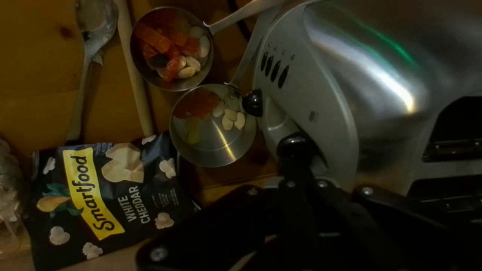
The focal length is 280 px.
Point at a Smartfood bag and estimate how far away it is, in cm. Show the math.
Pixel: (109, 198)
Edge pixels: (27, 216), (176, 171)
Apparent size = sqrt((176 - 27)^2 + (216 - 171)^2) = 156 px
Actual size: about 15.3 cm
Distance = focal length * actual size / apparent size = 280 * 15.3 / 156 = 27.5 cm
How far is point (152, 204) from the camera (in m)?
0.276
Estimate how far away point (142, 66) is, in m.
0.247
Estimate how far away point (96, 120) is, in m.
0.288
